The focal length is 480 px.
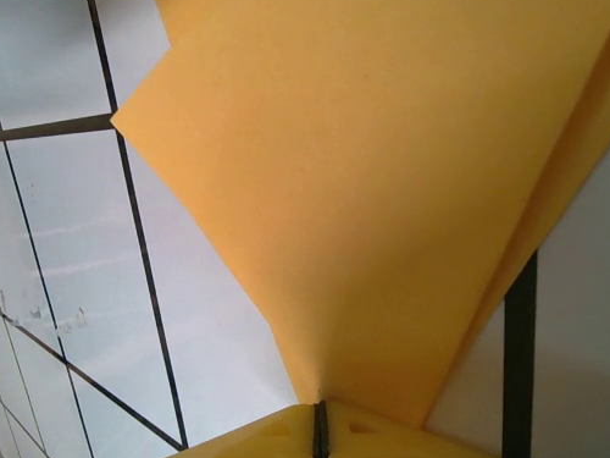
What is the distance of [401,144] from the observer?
0.214ft

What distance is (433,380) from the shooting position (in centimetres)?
7.3

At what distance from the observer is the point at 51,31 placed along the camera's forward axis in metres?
0.135

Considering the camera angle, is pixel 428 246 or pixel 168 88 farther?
pixel 168 88

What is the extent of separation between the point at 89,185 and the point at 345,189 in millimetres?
100

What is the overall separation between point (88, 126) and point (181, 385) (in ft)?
0.253

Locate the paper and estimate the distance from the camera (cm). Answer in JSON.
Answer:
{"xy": [410, 136], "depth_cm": 6.4}

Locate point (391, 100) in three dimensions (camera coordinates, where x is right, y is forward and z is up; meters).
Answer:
(0.011, 0.065, 0.017)

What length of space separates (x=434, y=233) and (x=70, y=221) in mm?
139

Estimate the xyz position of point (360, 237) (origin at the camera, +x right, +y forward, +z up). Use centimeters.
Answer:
(0.9, 7.4, -0.1)

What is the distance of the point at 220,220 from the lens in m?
0.099

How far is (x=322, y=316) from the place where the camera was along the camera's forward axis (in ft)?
0.280

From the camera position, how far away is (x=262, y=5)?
76 millimetres

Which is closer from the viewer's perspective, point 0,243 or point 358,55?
point 358,55

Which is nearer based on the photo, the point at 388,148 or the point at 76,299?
the point at 388,148

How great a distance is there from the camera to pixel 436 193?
0.209 ft

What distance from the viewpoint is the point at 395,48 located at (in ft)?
0.205
